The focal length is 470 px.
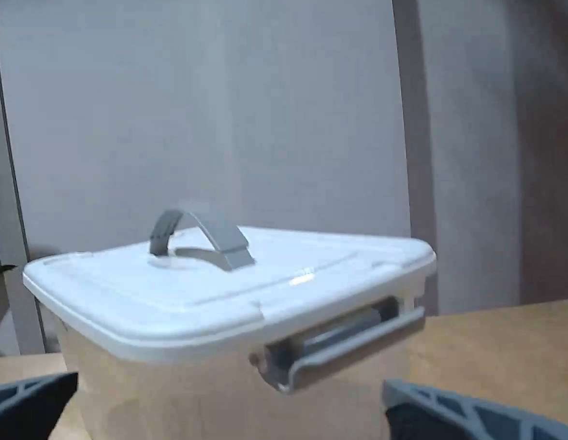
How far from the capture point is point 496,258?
172.8cm

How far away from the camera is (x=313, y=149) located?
1439 mm

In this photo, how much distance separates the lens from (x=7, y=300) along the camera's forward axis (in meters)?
1.386

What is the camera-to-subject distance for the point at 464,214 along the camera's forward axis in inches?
66.88

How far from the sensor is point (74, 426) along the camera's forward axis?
1.419ft

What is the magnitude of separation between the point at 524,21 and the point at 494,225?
2.381ft

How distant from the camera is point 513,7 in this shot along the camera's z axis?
1.637 metres

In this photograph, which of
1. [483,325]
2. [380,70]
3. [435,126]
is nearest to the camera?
[483,325]

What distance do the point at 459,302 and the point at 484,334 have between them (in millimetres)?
1235

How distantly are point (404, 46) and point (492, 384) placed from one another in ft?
4.581

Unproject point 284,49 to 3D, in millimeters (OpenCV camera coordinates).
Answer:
(5, -504, 1396)

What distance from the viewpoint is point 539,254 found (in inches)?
68.57

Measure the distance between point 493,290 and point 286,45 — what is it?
3.713 feet

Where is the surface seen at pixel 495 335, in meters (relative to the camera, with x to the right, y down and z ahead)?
(0.259, 0.138, 0.573)

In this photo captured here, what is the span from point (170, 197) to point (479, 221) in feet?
3.575

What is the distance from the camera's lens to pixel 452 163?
167.5cm

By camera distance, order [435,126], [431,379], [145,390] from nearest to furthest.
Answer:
[145,390] → [431,379] → [435,126]

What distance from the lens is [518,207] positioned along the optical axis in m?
1.715

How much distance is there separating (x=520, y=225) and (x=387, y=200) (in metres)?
0.593

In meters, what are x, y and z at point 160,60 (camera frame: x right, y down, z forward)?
(-0.400, -0.534, 1.529)

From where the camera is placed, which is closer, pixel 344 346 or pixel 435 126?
pixel 344 346

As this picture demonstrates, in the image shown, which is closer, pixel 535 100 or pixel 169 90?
pixel 169 90

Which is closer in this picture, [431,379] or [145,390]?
[145,390]
